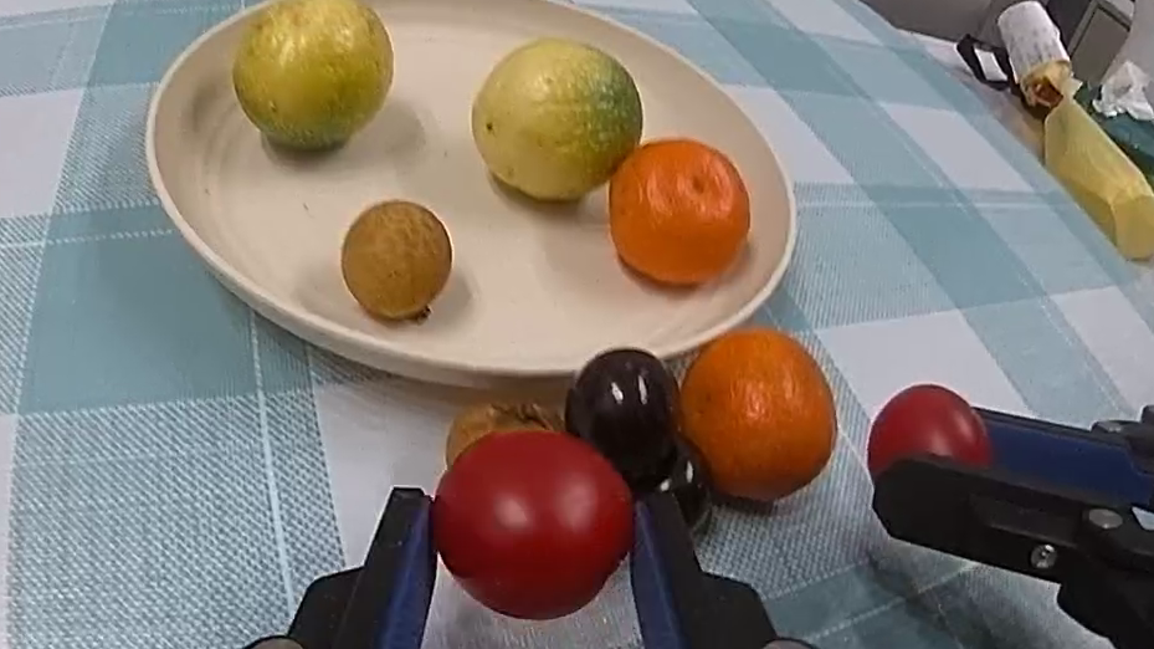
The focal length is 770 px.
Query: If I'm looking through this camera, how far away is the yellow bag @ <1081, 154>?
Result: 0.524 m or so.
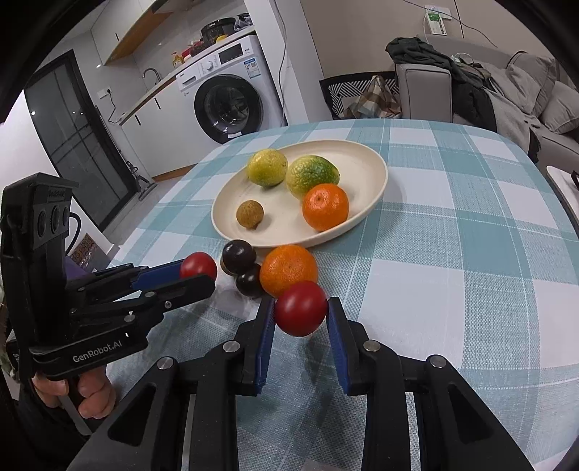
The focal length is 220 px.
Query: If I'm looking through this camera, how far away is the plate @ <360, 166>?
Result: 0.244 m or so.
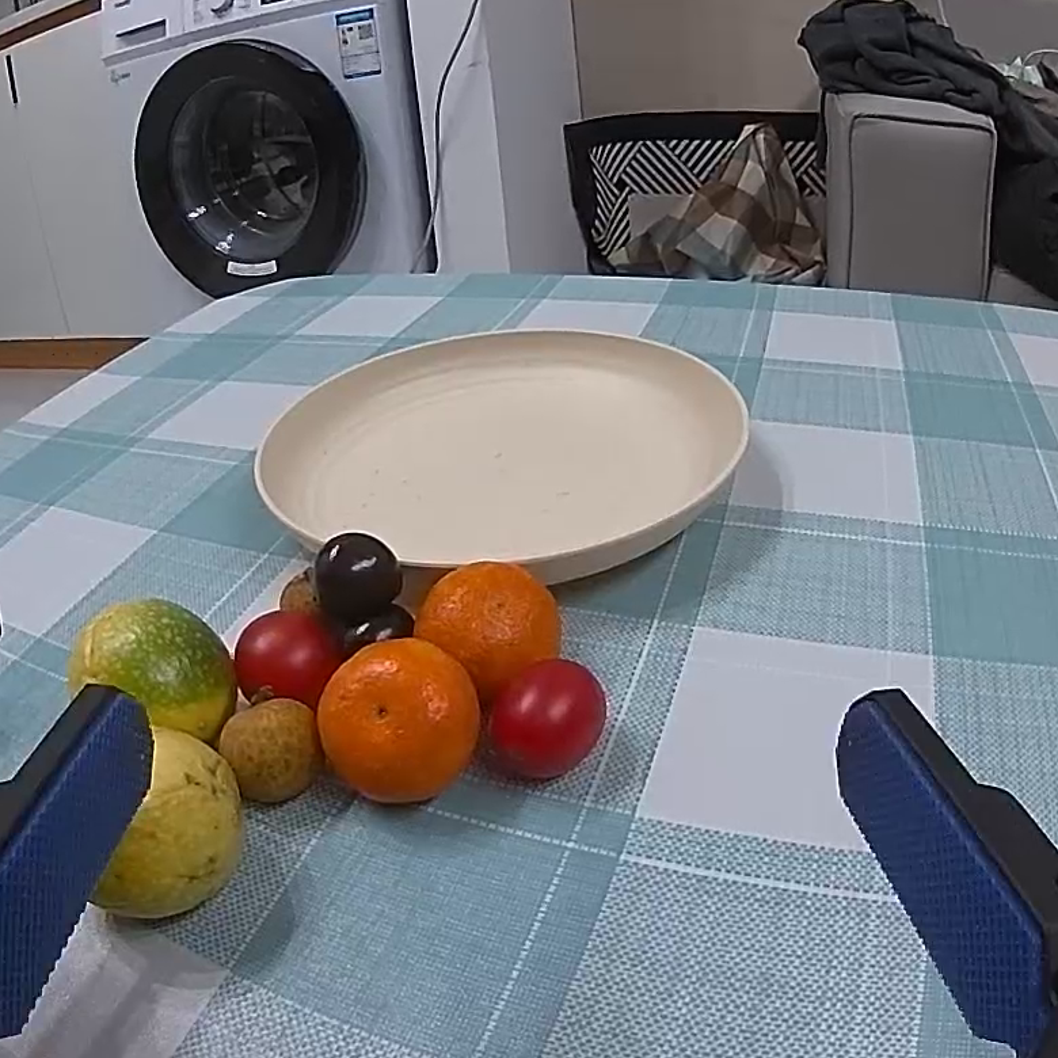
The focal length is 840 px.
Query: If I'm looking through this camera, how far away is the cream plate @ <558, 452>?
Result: 0.352 m or so.
